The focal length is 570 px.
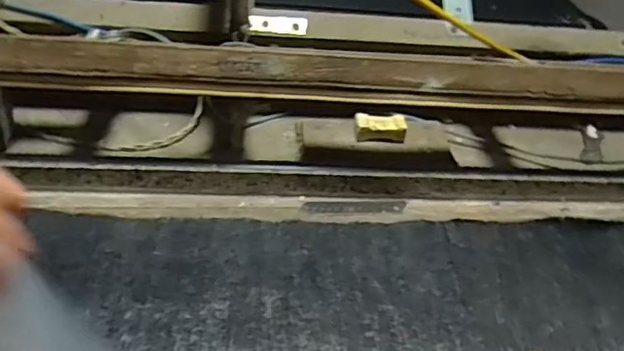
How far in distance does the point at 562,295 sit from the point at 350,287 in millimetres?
171

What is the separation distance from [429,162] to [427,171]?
0.022m

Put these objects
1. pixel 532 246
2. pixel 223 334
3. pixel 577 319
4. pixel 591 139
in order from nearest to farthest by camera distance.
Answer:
1. pixel 223 334
2. pixel 577 319
3. pixel 532 246
4. pixel 591 139

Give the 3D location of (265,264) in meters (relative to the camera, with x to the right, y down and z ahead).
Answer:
(-0.037, 0.070, 0.444)

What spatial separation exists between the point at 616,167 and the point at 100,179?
19.79 inches

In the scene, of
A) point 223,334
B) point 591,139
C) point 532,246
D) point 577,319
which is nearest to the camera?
point 223,334

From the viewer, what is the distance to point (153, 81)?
446mm

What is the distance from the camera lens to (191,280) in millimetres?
427

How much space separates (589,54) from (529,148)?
6.57 inches

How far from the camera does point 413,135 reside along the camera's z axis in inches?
22.39

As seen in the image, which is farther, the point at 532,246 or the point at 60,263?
the point at 532,246

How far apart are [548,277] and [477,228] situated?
69 mm

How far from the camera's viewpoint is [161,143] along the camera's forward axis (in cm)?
54.6

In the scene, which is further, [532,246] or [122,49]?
[532,246]

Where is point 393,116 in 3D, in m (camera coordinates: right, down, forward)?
(0.080, -0.058, 0.556)

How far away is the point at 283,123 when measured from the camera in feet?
1.937

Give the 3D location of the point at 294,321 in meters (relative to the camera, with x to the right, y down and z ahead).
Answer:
(-0.012, 0.105, 0.411)

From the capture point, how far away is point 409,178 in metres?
0.517

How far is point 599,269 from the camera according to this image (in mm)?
481

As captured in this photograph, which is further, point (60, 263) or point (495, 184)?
point (495, 184)

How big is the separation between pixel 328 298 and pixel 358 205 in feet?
0.360

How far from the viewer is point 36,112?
1.838 feet

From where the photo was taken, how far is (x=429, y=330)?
1.362 ft
